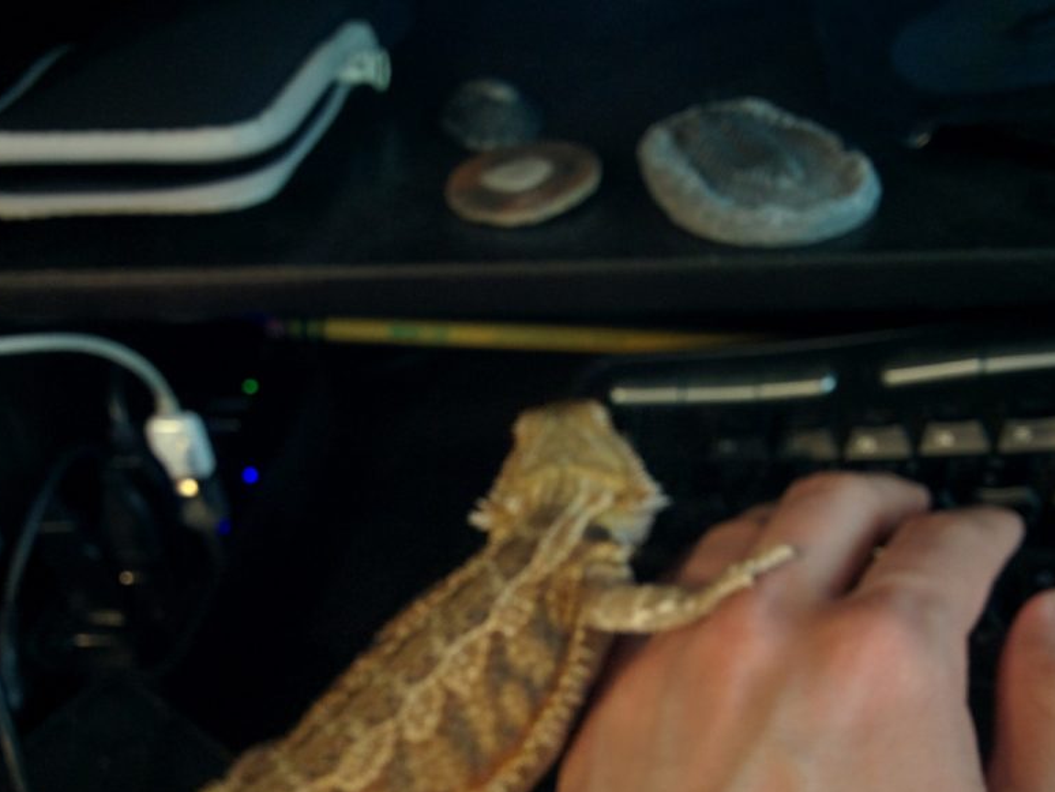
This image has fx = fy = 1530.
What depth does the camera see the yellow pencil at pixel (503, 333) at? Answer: About 46.5cm.
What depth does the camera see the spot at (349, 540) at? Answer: About 45.3cm.
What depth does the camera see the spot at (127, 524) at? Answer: About 41.4cm.
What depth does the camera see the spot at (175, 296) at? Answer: About 37.2cm.
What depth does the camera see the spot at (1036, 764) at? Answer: About 32.3cm.
